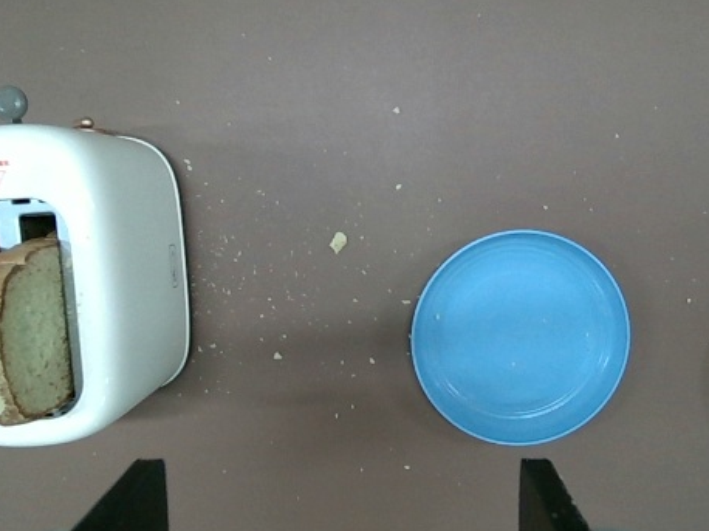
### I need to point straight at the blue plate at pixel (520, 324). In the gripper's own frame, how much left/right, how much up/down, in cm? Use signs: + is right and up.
[14, -5]

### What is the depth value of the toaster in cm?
39

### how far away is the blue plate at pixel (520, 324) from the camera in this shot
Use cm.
56

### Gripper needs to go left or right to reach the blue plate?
right

